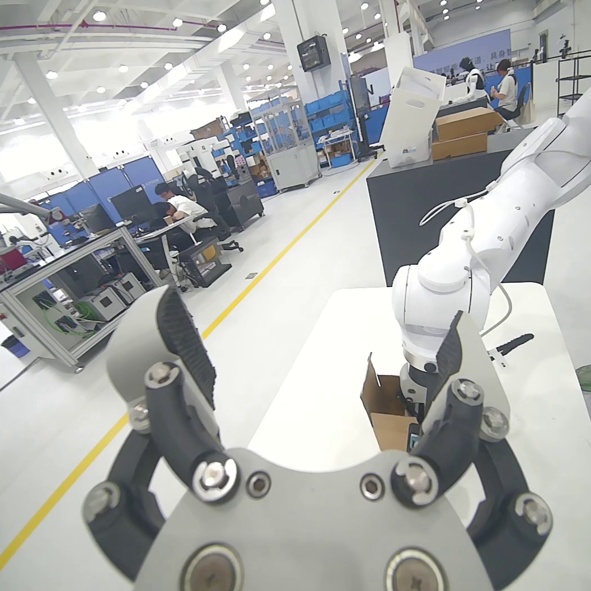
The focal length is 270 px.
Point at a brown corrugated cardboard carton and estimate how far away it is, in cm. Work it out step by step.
Position in the image: (479, 120)
Edge pixels: (437, 130), (499, 115)
Span in pixels = √((499 − 437)² + (130 − 115)²) = 64 px
True span ≈ 22.8 cm
Distance = focal length × true span / span in pixels = 270 × 22.8 / 64 = 96.2 cm
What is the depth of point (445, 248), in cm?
31.2
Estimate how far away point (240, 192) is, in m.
4.54
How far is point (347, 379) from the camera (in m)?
0.62
